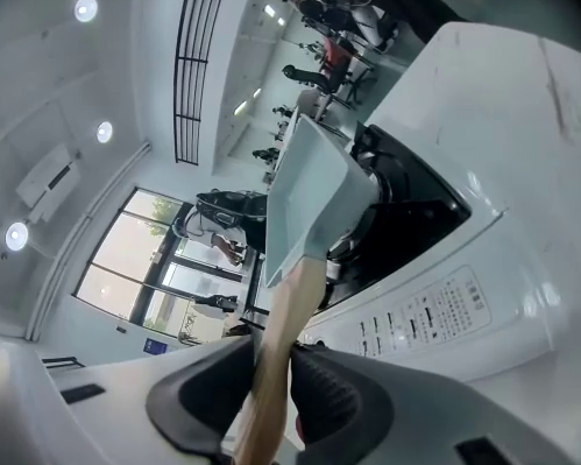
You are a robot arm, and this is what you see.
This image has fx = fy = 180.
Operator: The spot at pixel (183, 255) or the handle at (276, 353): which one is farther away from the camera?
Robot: spot at pixel (183, 255)
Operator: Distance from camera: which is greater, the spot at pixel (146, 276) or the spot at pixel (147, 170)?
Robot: spot at pixel (147, 170)
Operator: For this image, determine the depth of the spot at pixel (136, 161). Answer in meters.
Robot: 4.06
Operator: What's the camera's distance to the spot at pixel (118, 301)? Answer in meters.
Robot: 2.64
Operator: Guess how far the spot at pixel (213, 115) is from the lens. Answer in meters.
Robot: 3.76
